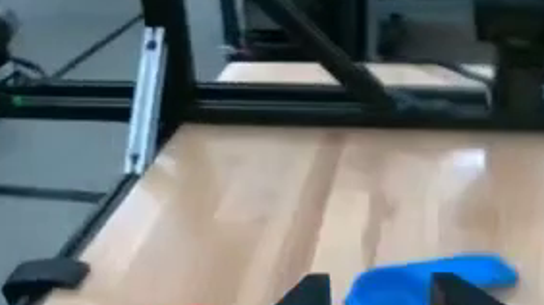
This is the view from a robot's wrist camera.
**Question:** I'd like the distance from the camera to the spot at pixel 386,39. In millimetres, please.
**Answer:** Somewhere near 2977 millimetres.

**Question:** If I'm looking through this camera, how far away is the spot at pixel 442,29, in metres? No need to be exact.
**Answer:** 3.09 metres from the camera.

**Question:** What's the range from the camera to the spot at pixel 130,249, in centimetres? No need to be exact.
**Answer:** It's roughly 49 centimetres from the lens.

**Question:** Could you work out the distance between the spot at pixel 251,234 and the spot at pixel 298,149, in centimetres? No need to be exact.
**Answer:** Estimated: 14 centimetres.

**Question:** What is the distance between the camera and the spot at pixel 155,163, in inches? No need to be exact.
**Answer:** Maybe 24 inches.

